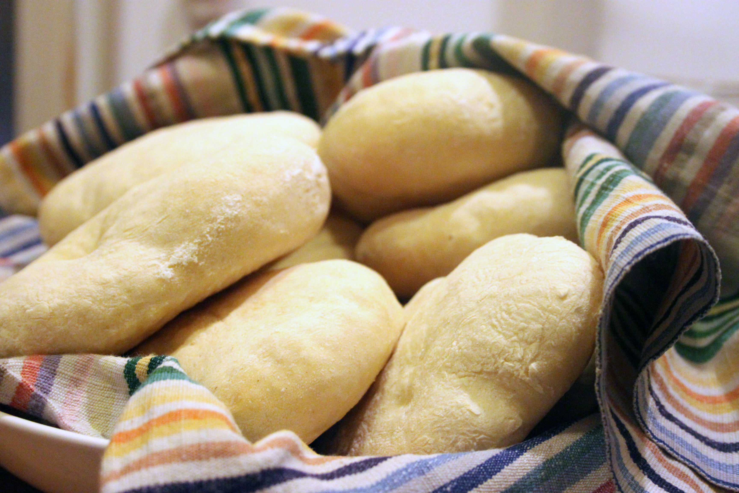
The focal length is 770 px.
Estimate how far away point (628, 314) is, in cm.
28.6
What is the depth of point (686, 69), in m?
0.486
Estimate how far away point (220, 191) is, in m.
0.292
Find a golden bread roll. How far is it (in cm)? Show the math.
Position in the image: (158, 162)
Edges: (38, 211), (298, 113)
Apparent size = √((298 - 38)² + (211 - 113)²) = 278 px
Actual size ≈ 13.5 cm
Depth = focal length × actual size / apparent size = 770 × 13.5 / 278 = 37.4 cm
